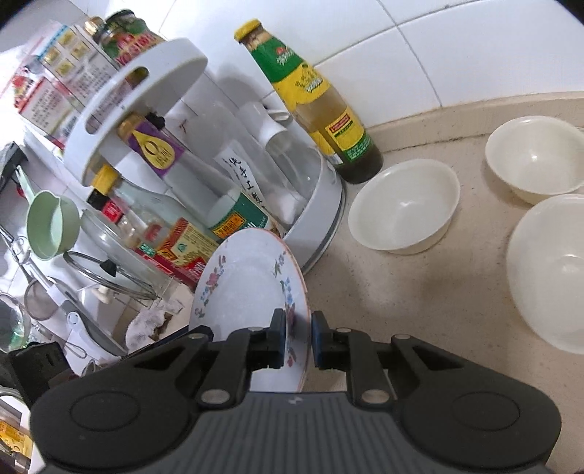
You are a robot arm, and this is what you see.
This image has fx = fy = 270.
> I need to know: is the point at (494, 145) nearer the camera than the point at (424, 164) is?
Options: No | Yes
Yes
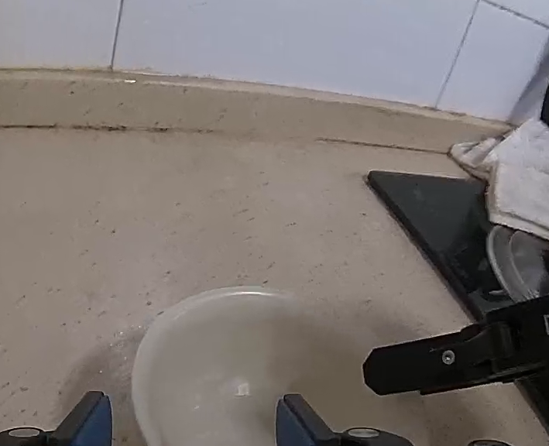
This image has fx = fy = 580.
> I need to know: is the point at (235, 407) nearer the camera than the point at (199, 23) is?
Options: Yes | No
Yes
